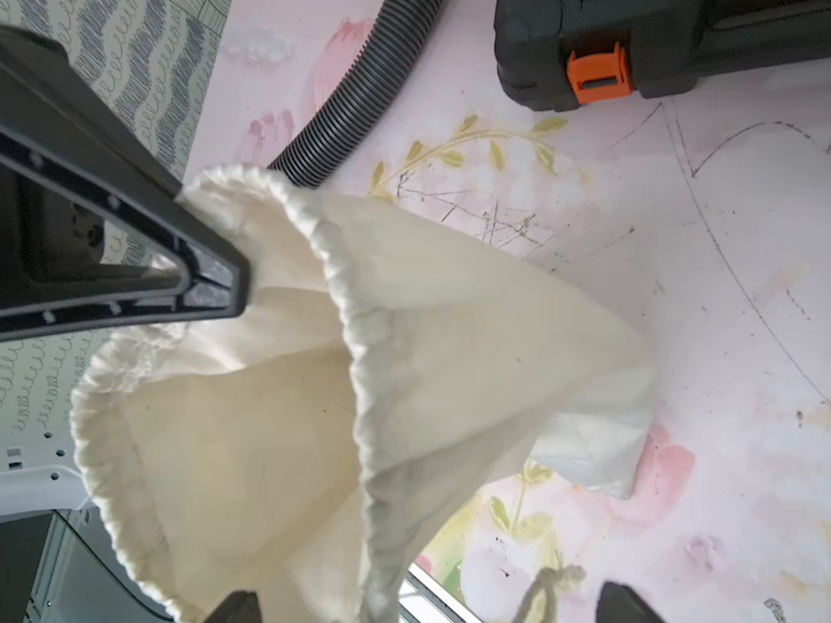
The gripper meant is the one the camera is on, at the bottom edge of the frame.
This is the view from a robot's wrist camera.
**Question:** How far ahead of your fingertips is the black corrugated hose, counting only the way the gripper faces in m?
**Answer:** 0.42 m

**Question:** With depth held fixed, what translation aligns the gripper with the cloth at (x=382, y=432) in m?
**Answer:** left by 0.01 m / up by 0.03 m

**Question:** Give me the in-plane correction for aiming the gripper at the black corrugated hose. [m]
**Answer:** left by 0.07 m / up by 0.08 m

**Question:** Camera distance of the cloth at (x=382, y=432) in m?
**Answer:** 0.09 m

